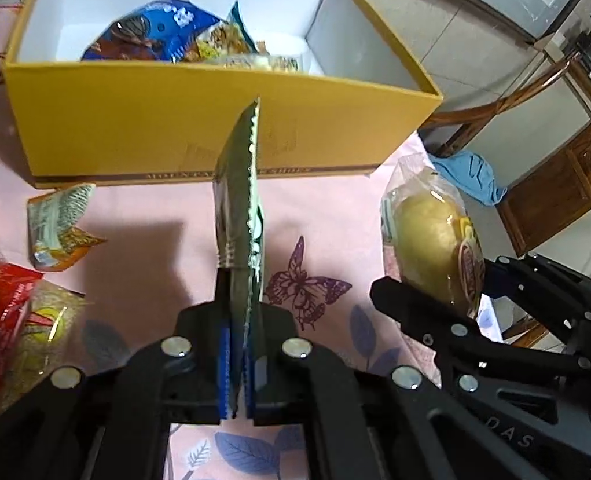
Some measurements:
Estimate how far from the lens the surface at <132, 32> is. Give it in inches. 9.8 inches
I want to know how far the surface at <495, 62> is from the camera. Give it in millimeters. 778 millimeters
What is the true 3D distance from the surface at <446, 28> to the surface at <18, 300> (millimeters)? 827 millimeters
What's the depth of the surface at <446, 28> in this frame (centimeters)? 61.8 centimeters
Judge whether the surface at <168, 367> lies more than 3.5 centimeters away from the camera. yep
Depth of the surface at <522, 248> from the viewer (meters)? 0.869 meters
